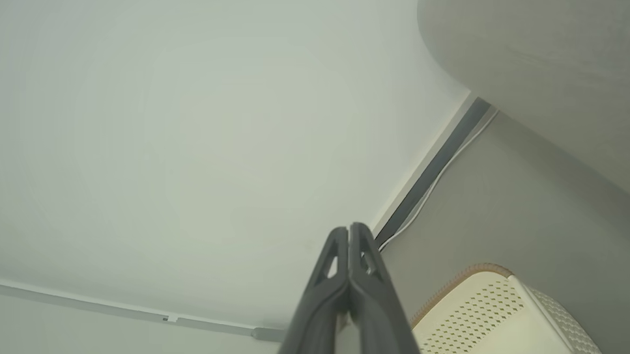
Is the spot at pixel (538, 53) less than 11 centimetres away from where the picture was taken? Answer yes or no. no
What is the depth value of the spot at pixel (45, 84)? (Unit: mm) 653 millimetres
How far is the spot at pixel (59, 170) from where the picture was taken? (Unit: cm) 74.1 centimetres
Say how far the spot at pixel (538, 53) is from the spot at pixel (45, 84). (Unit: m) 0.799 metres
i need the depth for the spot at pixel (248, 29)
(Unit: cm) 63.5 centimetres
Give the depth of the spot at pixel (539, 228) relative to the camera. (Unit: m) 0.518 metres
